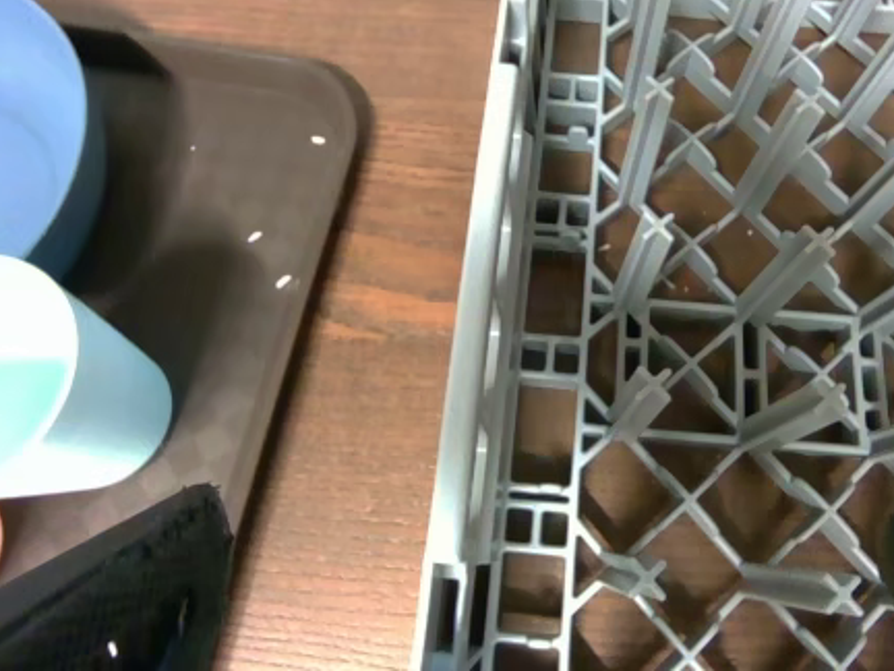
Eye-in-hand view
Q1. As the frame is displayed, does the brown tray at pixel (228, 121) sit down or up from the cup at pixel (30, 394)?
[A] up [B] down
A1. A

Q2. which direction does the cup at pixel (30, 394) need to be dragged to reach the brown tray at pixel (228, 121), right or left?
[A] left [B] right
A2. B

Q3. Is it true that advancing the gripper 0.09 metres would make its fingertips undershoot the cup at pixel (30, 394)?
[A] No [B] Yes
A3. B

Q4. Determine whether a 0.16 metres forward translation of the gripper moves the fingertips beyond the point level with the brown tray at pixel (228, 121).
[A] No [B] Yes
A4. A

